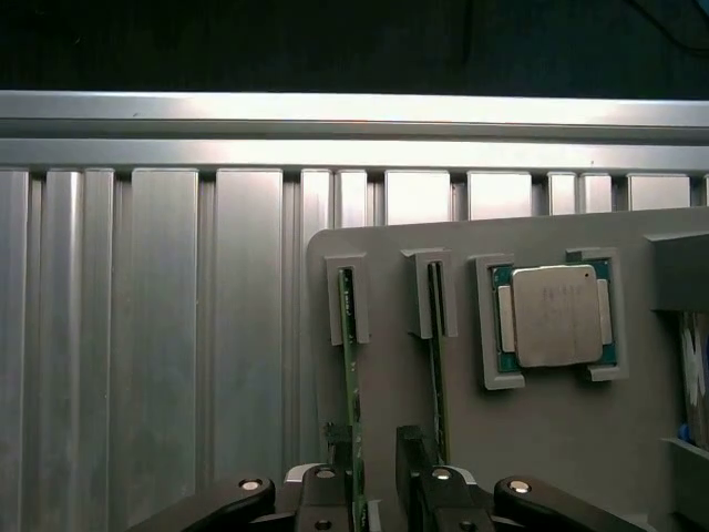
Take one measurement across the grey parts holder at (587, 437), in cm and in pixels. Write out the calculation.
Actual span: about 17.0 cm
Edges: (317, 382), (678, 360)
Apparent span = sqrt((678 - 317)^2 + (382 - 360)^2) = 362 px
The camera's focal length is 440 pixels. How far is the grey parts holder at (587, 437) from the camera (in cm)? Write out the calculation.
Distance from the camera = focal length * actual span / apparent span = 440 * 17.0 / 362 = 20.7 cm
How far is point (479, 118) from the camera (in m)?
0.212
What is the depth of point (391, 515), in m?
0.193
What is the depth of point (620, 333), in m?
0.190
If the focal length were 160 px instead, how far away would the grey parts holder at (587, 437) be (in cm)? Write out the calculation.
Distance from the camera = focal length * actual span / apparent span = 160 * 17.0 / 362 = 7.5 cm
